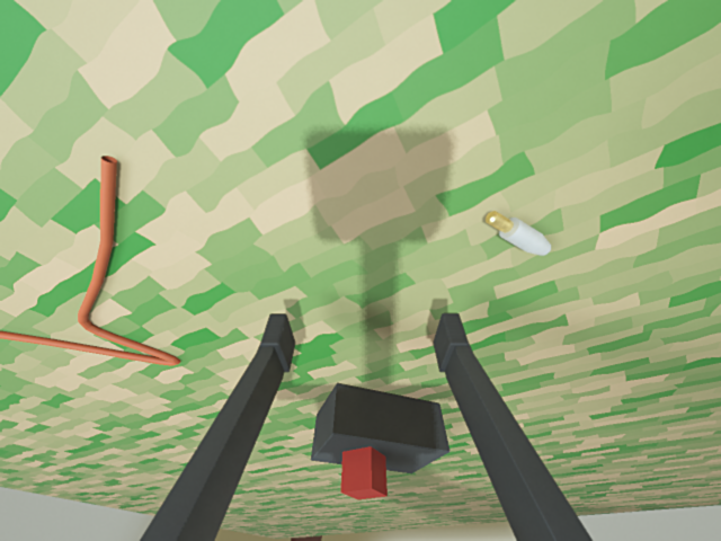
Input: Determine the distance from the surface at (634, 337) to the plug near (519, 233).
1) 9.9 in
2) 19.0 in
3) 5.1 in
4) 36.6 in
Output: 3
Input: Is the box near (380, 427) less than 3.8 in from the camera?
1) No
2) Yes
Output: 1
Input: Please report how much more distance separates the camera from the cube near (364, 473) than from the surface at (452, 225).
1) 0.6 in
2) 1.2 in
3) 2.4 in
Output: 3
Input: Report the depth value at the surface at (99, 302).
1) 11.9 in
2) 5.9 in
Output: 2
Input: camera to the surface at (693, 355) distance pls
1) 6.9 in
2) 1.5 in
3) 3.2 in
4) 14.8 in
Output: 1
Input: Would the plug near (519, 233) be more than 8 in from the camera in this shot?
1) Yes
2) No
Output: 2
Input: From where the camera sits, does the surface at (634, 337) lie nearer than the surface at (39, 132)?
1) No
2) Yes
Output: 1
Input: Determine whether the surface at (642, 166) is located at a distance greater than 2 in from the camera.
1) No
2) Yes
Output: 2
